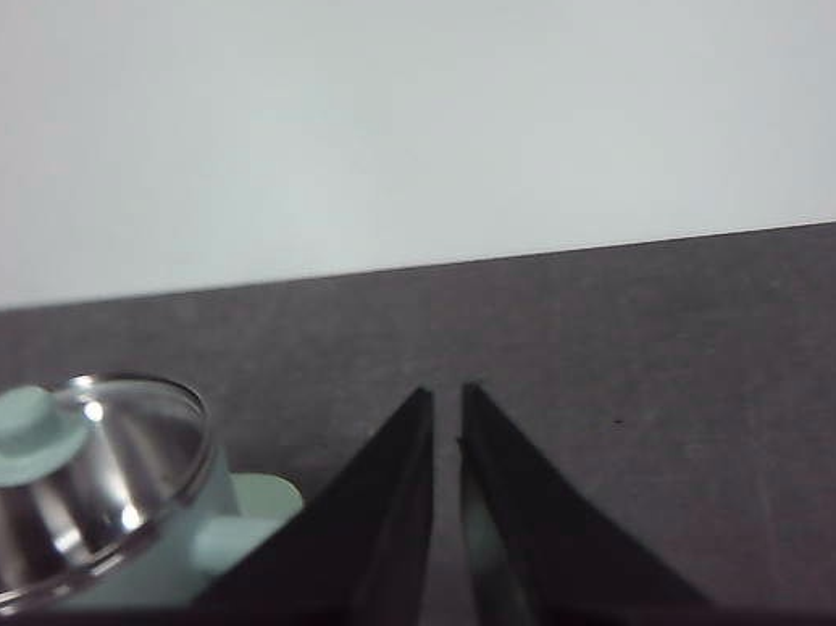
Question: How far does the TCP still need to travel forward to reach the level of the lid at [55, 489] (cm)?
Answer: 18.7

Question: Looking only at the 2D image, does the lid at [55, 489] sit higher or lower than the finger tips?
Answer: lower

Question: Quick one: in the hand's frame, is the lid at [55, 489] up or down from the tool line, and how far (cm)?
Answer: 17.4 down

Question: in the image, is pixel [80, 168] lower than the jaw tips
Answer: no

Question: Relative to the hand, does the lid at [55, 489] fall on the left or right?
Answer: left

